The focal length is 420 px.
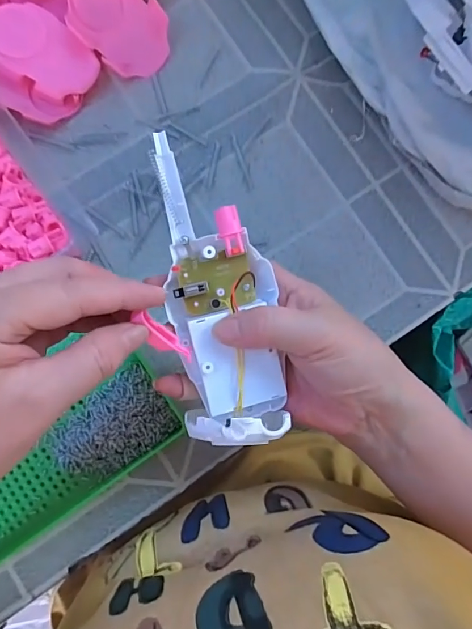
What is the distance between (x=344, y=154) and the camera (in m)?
0.374

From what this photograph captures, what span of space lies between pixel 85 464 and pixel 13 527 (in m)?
0.072

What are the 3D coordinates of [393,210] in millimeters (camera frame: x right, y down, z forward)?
(138, -91, 371)

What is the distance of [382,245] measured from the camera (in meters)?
0.368

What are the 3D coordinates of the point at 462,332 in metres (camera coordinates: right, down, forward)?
(0.334, 0.026, 0.629)

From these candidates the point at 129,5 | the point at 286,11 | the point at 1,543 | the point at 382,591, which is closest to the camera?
the point at 382,591

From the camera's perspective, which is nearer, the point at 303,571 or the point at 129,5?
the point at 303,571

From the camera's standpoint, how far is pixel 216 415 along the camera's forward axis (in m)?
0.244

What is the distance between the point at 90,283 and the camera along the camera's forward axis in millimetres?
194

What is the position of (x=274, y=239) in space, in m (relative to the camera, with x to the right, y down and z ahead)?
(0.033, -0.064, 0.363)

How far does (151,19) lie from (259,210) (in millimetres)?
186

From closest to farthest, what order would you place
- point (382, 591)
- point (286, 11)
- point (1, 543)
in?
point (382, 591), point (1, 543), point (286, 11)

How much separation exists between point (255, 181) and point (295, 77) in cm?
10.2

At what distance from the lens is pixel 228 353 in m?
0.240

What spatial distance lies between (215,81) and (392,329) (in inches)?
10.54

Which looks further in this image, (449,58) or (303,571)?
(449,58)

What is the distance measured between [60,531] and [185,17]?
17.61 inches

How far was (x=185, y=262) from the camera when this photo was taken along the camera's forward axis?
0.241 m

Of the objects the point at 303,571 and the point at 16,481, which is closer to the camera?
the point at 303,571

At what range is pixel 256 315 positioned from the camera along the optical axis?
8.85 inches

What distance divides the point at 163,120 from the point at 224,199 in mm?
88

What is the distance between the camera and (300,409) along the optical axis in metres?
0.257

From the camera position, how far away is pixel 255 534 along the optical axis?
278 millimetres
